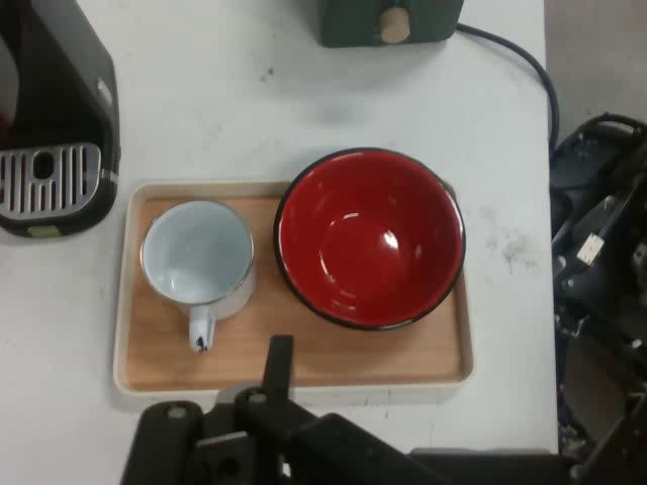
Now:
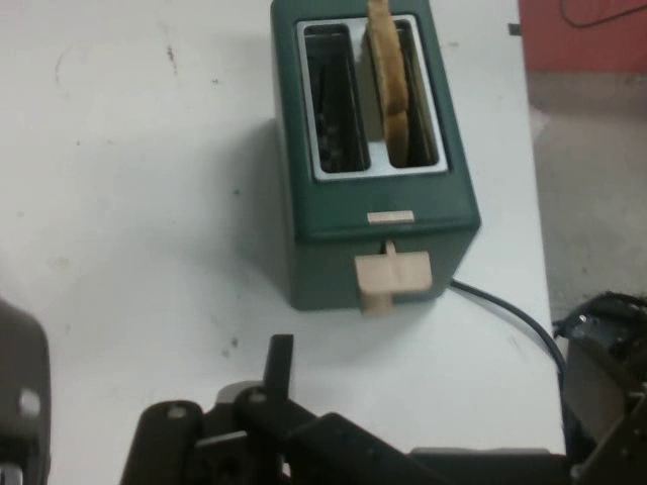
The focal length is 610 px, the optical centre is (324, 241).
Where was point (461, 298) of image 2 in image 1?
[468, 40]
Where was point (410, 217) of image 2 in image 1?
out of view
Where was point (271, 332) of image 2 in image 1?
[302, 65]
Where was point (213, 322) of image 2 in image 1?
[252, 55]
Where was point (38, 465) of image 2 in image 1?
[112, 146]
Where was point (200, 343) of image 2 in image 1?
[241, 71]
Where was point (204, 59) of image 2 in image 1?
out of view
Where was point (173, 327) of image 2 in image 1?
[217, 58]
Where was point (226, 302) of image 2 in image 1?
[263, 40]
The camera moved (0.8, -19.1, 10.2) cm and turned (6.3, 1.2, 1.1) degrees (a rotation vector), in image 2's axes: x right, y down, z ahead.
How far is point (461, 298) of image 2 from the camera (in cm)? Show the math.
Match in image 1: (468, 40)
Lens distortion: small
Without the rotation = (468, 40) rotated by (-6.3, -1.2, -1.1) degrees = (447, 110)
Shift in y = 110 - 298 = -188 px
Pixels from centre = 110 - 241 = -131 px
Depth = (focal length · move down - pixels from centre · move ahead) / shift = (610 · (-19.1) - (-131) · 10.2) / (-188) = (-11651 - (-1336.2)) / (-188) = -10314.8 / (-188) = 54.9 cm
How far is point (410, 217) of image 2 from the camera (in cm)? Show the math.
Match in image 1: out of view, so can't triangulate
Depth by eye ≈ 41.5 cm
